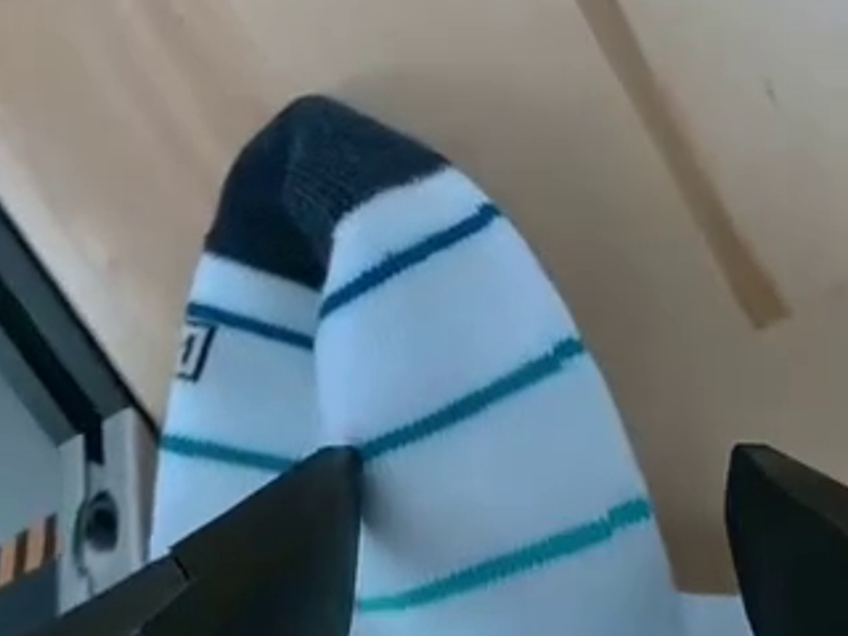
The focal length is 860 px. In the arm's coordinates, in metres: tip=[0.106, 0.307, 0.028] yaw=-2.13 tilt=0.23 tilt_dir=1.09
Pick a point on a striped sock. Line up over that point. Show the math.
Striped sock: at (449, 518)
Going straight down, the gripper lands at: (546, 485)
Error right in the image ≈ -0.012 m
Error up in the image ≈ -0.004 m
Image right, in the arm's axes = (cos(yaw), sin(yaw)) = (cos(-2.13), sin(-2.13)) = (-0.531, -0.848)
Image up, in the arm's axes = (-sin(yaw), cos(yaw)) = (0.848, -0.531)
Move = error right × image right + error up × image up = -0.012 × (-0.531, -0.848) + (-0.004) × (0.848, -0.531) = (0.003, 0.012) m
Goal = tip + move = (0.106, 0.307) + (0.003, 0.012) = (0.109, 0.319) m
Length of the move = √(0.003² + 0.012²) = 0.012 m
Lined up to begin with (within 0.02 m)? 0.012 < 0.02, so yes
